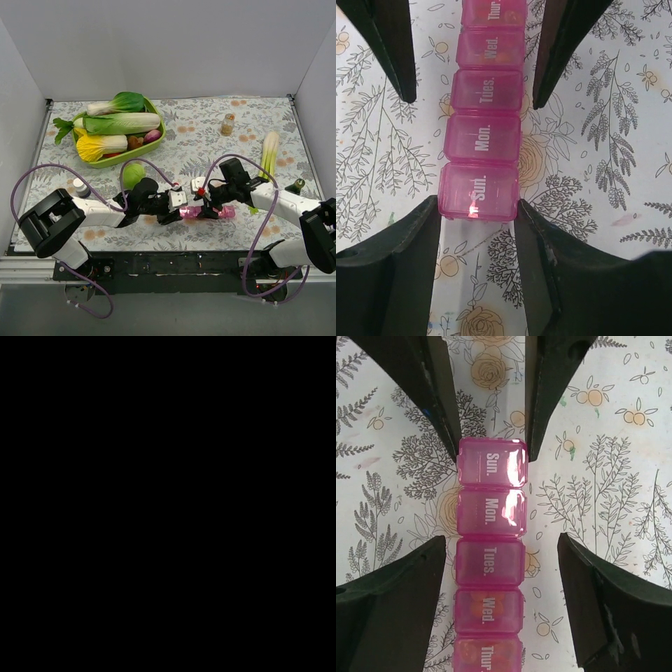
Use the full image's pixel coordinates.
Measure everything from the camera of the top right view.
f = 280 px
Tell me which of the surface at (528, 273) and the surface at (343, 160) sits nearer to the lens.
the surface at (528, 273)
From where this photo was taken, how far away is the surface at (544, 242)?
3.4 inches
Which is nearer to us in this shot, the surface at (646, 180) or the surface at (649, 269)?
the surface at (649, 269)
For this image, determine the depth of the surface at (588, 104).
7.5 inches
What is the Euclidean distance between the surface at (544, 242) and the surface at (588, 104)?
5.2 inches
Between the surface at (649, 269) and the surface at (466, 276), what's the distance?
5.7 inches
